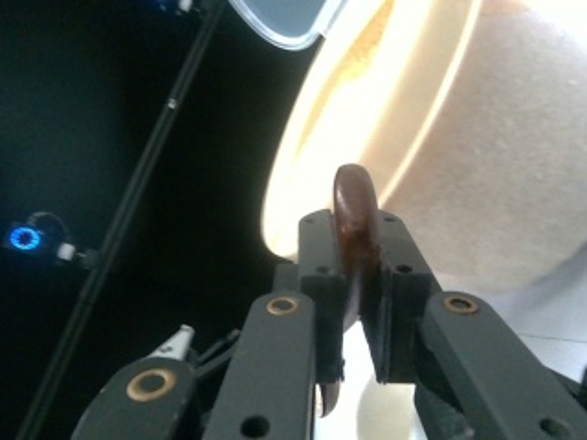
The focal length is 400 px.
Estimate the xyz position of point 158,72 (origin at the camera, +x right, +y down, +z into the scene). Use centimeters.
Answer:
(-42.6, -46.8, 127.9)

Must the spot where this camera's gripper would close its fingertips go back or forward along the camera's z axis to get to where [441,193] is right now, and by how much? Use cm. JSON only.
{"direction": "forward", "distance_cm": 5.5}

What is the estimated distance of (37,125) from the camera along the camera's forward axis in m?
1.134

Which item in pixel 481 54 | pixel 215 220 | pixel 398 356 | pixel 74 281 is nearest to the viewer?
pixel 398 356

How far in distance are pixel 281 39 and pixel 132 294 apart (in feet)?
3.290

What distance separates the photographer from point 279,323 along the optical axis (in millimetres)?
67

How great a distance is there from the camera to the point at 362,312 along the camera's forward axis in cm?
9.0

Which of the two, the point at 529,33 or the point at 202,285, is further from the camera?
the point at 202,285

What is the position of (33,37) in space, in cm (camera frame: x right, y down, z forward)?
(-74.5, -52.6, 117.3)

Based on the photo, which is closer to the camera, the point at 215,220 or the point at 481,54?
the point at 481,54

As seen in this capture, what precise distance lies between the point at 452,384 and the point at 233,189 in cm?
125.3

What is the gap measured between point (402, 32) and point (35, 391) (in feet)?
4.037

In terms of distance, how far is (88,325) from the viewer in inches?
43.01

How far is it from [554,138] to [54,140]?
1267 mm

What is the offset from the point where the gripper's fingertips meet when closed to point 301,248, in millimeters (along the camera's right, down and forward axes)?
(-12, 0, -22)

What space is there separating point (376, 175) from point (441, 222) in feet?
0.153

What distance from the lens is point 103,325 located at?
110.4 centimetres

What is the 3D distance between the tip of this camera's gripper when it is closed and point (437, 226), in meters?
0.083

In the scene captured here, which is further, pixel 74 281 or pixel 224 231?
pixel 224 231

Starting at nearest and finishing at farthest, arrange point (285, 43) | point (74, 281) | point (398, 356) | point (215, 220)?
point (398, 356), point (285, 43), point (74, 281), point (215, 220)

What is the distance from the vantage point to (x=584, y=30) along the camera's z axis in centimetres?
25.9

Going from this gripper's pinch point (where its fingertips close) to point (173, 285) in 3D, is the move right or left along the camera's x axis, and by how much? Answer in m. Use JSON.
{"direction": "left", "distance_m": 0.363}

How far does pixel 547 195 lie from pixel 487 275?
52mm

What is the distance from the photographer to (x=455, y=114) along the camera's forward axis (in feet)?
0.500

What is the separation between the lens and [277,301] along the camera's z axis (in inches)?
2.93

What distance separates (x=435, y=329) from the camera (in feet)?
0.217

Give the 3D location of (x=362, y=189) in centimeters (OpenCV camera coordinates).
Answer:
(1.5, -0.7, 8.7)
